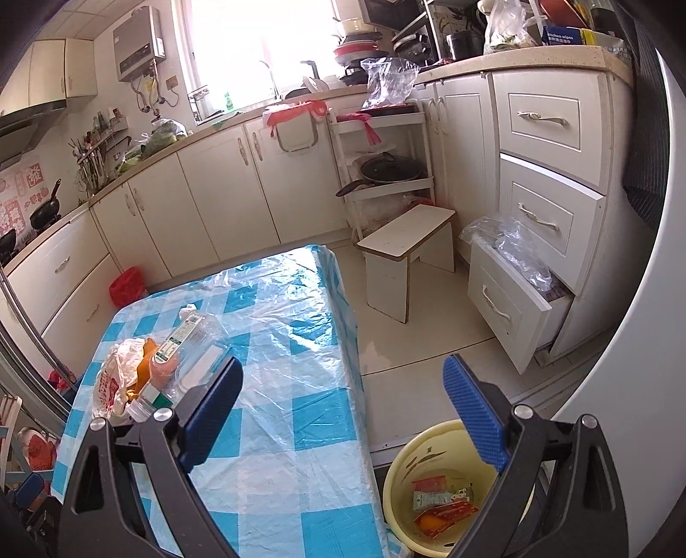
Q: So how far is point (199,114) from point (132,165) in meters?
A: 0.656
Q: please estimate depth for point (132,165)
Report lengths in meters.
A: 0.942
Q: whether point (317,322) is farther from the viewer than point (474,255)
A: No.
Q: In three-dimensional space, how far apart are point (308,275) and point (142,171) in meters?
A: 1.257
